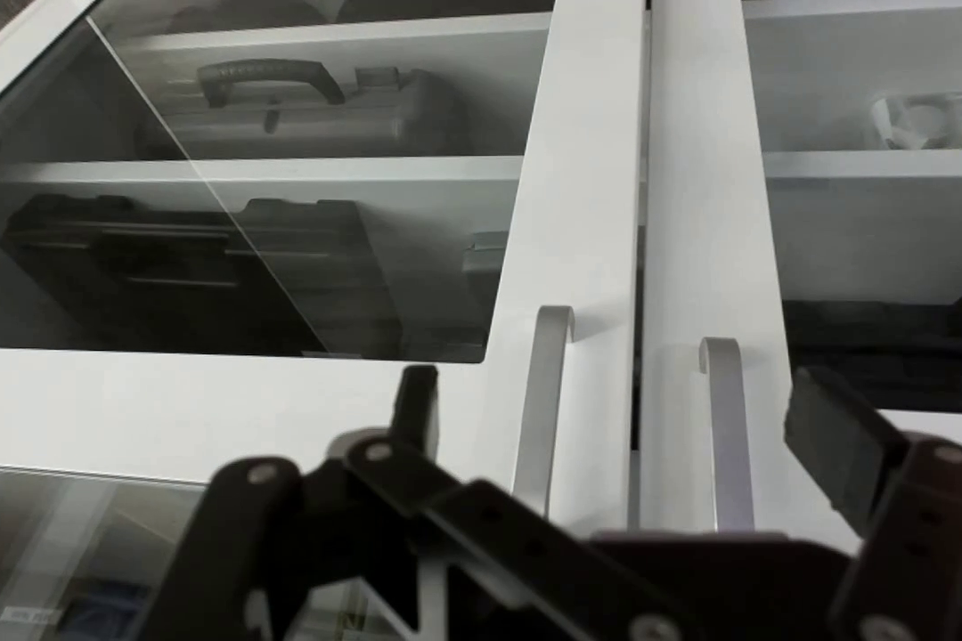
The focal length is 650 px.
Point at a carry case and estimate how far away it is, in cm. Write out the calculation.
Location: (395, 117)
Edge pixels: (157, 109), (463, 106)
Size in pixels = √((463 − 157)² + (109 − 106)²) = 306 px
Actual size ≈ 31.0 cm
Distance = focal length × actual size / size in pixels = 650 × 31.0 / 306 = 65.8 cm
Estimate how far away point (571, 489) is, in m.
0.246
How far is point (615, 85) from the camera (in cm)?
39.6
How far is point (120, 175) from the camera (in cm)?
54.5
